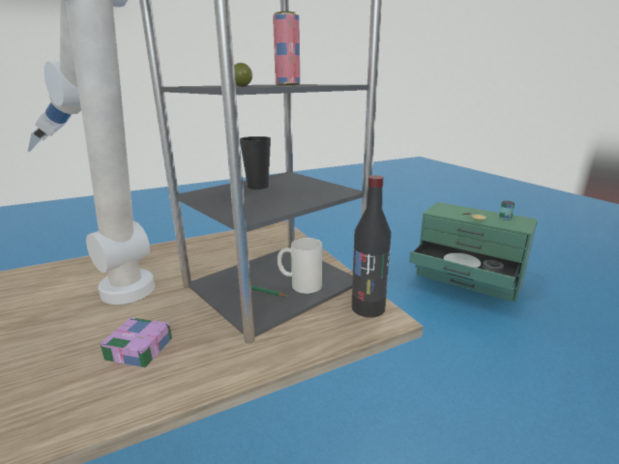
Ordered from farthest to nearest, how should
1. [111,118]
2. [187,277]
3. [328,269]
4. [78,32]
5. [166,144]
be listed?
[328,269] → [187,277] → [166,144] → [111,118] → [78,32]

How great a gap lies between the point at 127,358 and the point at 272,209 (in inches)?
14.98

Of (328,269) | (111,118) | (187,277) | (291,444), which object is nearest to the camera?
(111,118)

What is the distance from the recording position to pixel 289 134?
1015 mm

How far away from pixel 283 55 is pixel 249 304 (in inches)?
19.56

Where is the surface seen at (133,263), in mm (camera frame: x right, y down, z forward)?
(-410, 73, 883)

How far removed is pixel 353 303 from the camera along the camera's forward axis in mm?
832

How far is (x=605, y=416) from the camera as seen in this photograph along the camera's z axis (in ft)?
5.092

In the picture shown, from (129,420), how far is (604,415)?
6.056 feet

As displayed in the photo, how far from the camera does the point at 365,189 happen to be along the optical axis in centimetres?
85.2

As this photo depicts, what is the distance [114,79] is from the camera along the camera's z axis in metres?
0.692

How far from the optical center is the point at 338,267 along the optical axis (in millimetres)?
1037

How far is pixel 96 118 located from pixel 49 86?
0.262 metres

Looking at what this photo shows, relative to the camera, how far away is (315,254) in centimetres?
86.2

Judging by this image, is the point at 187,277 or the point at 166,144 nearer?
the point at 166,144

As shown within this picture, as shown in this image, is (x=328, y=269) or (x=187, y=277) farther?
(x=328, y=269)

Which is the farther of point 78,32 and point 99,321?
point 99,321

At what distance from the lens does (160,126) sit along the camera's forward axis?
2.602ft

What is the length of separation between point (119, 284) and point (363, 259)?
564 mm

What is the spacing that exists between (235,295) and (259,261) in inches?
7.09

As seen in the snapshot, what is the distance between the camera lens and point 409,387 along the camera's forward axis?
5.598ft

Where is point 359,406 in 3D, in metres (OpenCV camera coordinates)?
(0.212, 0.743, 1.608)

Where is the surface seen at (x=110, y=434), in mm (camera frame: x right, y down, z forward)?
(-291, 297, 553)
